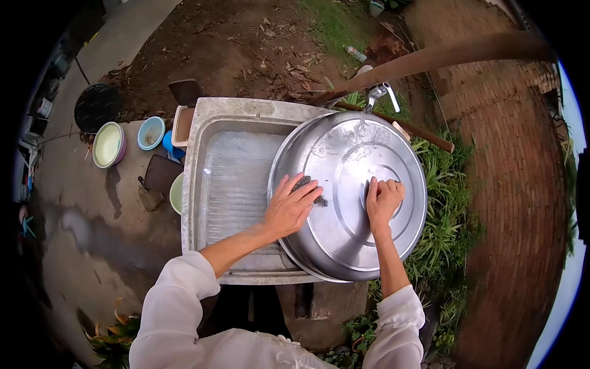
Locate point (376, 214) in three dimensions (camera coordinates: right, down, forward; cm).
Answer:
(16.6, 4.2, 40.5)

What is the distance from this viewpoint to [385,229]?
0.398 metres

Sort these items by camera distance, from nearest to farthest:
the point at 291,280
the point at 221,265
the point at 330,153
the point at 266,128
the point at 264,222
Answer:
1. the point at 221,265
2. the point at 264,222
3. the point at 330,153
4. the point at 291,280
5. the point at 266,128

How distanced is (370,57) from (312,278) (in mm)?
636

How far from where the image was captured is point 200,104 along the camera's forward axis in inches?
18.96

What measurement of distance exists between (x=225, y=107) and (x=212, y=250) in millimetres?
418

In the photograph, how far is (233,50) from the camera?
1.394 m

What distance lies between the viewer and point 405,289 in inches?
11.48

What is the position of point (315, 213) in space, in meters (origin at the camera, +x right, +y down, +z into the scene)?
(0.028, 0.040, 0.433)

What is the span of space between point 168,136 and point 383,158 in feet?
4.256

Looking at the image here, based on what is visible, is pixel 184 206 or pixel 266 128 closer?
pixel 184 206

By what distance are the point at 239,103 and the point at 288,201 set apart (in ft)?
1.184

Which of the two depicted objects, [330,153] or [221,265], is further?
[330,153]

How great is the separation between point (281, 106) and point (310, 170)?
262 mm

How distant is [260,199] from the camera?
1.925 feet

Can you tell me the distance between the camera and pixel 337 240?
44.7 cm

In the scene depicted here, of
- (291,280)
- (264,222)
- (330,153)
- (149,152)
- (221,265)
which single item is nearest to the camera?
(221,265)

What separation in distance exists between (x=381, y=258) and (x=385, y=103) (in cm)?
185.0

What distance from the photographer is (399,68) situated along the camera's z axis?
219 millimetres

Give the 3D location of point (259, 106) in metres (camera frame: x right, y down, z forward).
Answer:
(-0.136, -0.282, 0.539)

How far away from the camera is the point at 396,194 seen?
0.406 metres

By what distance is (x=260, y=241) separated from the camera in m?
0.384

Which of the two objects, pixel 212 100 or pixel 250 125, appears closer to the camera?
pixel 212 100
